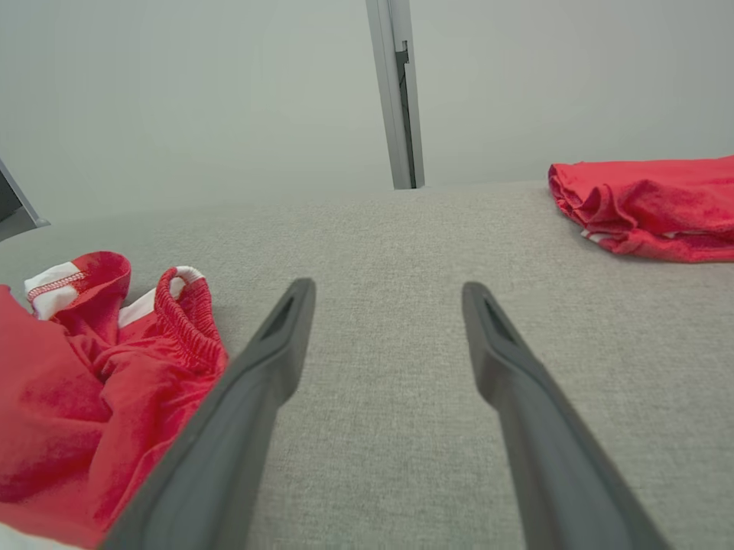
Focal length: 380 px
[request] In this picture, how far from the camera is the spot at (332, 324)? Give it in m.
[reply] 0.253
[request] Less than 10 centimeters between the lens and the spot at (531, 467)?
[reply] yes
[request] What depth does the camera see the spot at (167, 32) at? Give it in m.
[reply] 0.672
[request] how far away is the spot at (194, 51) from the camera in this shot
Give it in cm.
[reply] 68.1
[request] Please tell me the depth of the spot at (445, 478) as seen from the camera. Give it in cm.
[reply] 16.5
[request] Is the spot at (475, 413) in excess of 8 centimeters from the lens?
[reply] yes
